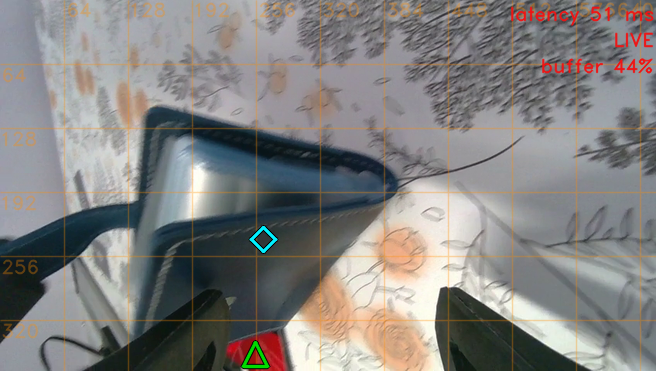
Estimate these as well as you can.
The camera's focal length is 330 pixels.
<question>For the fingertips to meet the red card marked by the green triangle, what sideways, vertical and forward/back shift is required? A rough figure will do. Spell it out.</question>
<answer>Left by fifty-one millimetres, down by one hundred fifteen millimetres and forward by seventy-three millimetres.</answer>
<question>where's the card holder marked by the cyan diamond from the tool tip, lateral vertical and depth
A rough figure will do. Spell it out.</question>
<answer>Left by twenty millimetres, up by nineteen millimetres and forward by five millimetres.</answer>
